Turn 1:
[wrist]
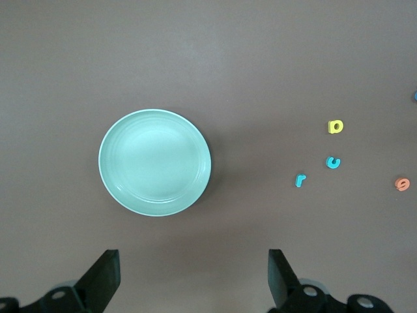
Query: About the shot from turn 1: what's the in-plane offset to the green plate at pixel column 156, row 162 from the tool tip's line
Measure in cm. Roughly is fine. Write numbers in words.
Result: nine centimetres left; three centimetres up
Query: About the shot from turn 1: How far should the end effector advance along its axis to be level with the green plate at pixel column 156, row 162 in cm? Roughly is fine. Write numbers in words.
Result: thirty-one centimetres
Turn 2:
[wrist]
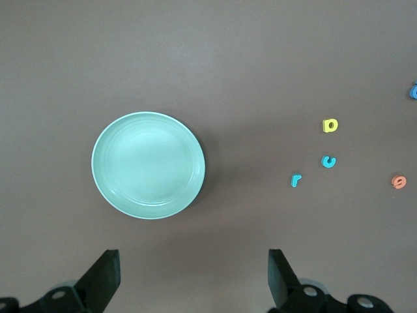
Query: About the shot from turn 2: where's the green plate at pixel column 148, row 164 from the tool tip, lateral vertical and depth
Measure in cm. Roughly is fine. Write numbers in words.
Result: ten centimetres left; three centimetres up; thirty centimetres forward
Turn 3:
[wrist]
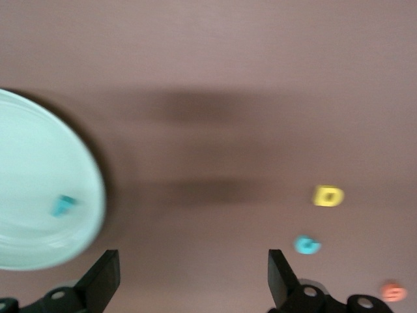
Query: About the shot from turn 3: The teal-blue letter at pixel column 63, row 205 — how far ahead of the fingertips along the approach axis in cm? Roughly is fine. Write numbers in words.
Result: ten centimetres
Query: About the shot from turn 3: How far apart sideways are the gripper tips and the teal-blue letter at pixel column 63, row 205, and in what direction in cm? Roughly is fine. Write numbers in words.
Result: fifteen centimetres left
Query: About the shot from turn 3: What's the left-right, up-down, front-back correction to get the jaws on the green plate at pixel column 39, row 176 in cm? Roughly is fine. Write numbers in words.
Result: seventeen centimetres left; four centimetres up; ten centimetres forward
